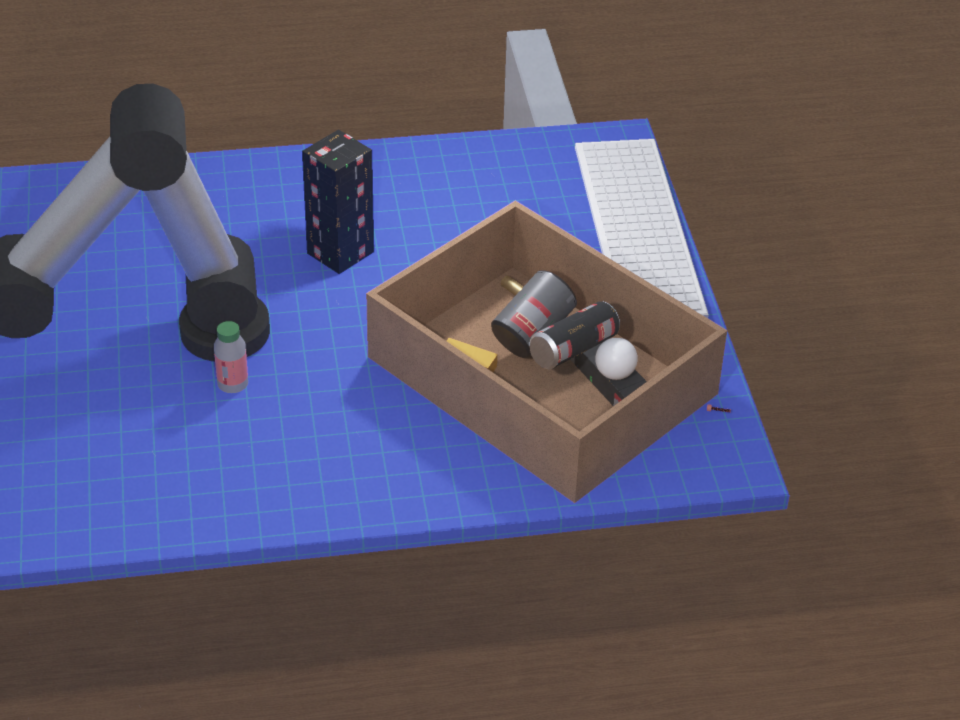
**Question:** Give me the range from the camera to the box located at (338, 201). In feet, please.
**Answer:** about 9.2 feet

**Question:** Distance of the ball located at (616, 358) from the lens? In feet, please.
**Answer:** about 8.7 feet

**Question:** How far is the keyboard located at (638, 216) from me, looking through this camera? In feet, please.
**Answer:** about 9.8 feet

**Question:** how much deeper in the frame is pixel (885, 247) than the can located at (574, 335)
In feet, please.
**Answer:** about 6.0 feet

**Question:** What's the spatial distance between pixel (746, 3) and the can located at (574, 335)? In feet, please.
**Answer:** about 9.2 feet

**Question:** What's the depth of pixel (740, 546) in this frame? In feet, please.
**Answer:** about 12.3 feet

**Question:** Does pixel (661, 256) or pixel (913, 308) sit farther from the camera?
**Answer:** pixel (913, 308)

